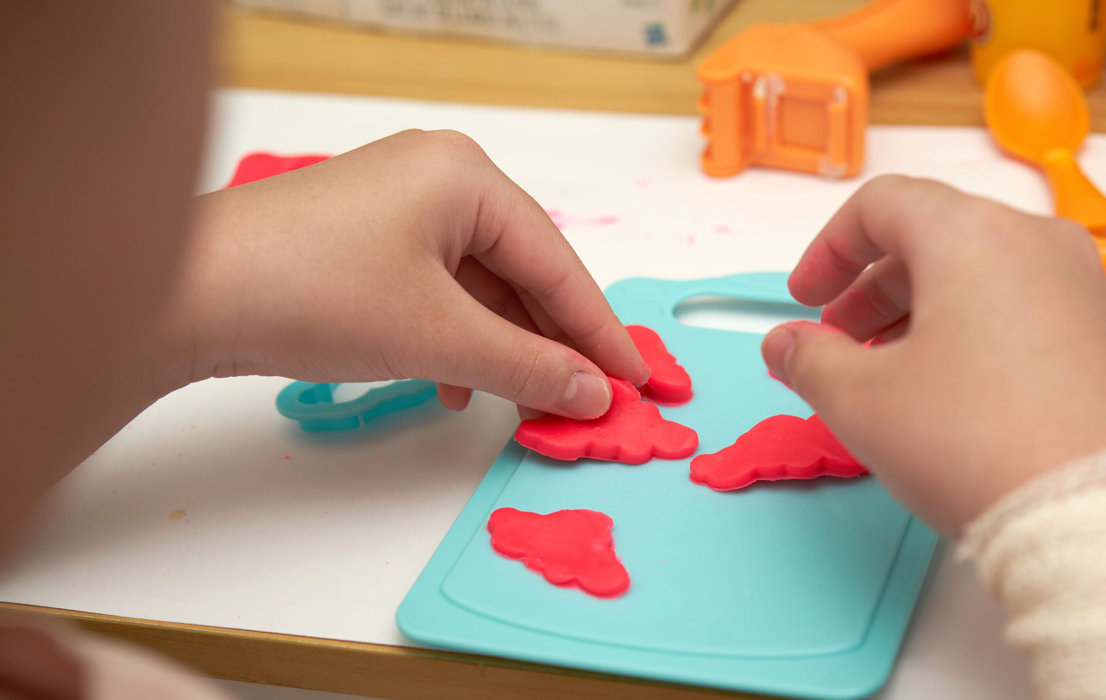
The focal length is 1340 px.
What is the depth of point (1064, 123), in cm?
52.7
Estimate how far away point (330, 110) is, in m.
0.65
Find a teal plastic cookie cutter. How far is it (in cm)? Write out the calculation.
Pixel: (348, 411)
Edges: (276, 409), (436, 393)
Span in the image = √((436 − 276)² + (409 − 393)²) = 161 px
True span ≈ 5.2 cm
Depth = focal length × true span ÷ span in the image = 1340 × 5.2 ÷ 161 = 43.3 cm
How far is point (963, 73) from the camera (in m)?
0.61
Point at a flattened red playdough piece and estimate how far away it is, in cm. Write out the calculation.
Pixel: (612, 431)
Edges: (514, 434), (693, 431)
Span in the image = √((693 − 514)² + (434 − 431)²) = 179 px
True span ≈ 5.5 cm
Depth = focal length × true span ÷ span in the image = 1340 × 5.5 ÷ 179 = 41.2 cm
